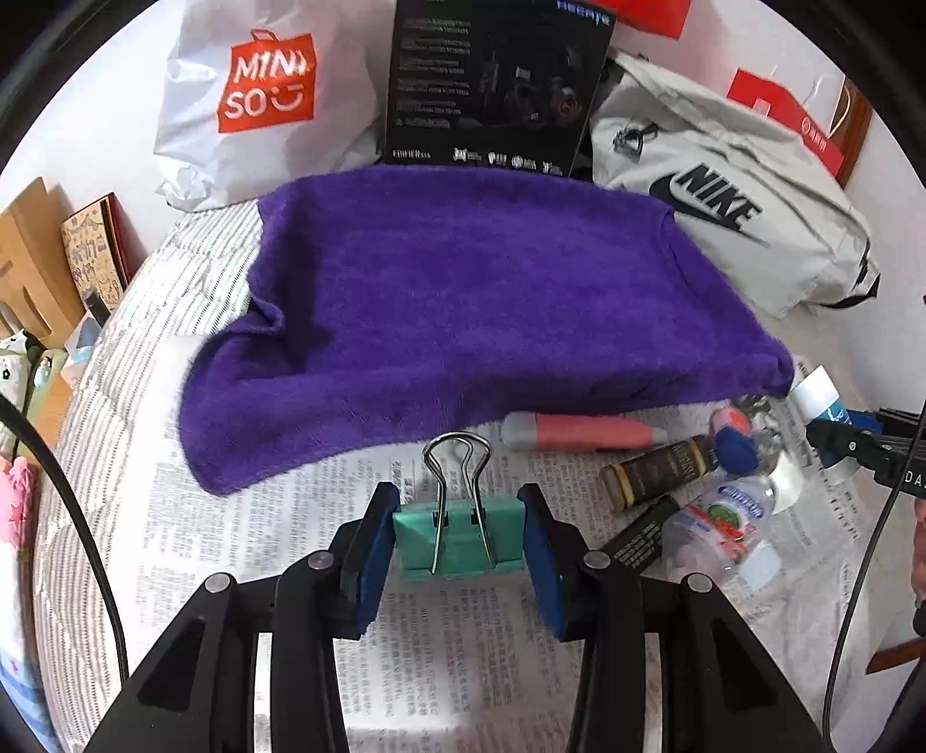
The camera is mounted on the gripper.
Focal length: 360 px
Does the pink pen surpass 3 centimetres in width?
Answer:
nope
What's the length of the vector from the brown tube at (654, 474) to the pink pen at (541, 432)? Measure in centimeters.
Answer:
roughly 6.1 centimetres
What's the camera's distance to the brown tube? Measure in centimeters.
Answer:
About 15.0 centimetres.
